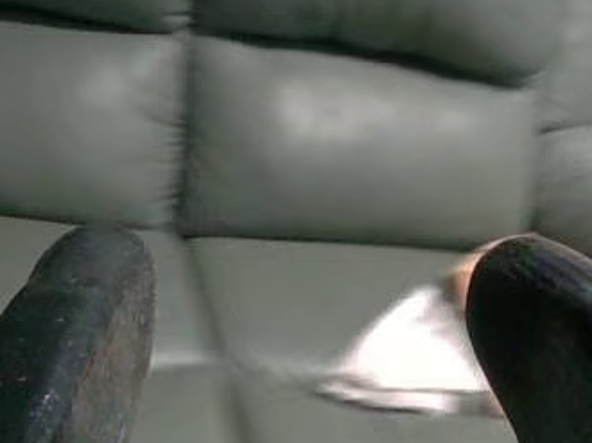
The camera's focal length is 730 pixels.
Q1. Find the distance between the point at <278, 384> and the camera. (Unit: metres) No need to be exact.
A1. 0.70m or so.

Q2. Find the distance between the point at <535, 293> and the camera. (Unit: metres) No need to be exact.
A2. 0.09m or so.

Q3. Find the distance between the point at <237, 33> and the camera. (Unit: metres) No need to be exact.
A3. 0.91m or so.

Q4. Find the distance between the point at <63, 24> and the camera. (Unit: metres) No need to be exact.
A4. 0.85m or so.

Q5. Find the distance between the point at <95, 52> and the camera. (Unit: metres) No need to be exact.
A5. 0.86m or so.

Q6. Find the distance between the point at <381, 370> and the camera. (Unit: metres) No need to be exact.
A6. 0.74m or so.

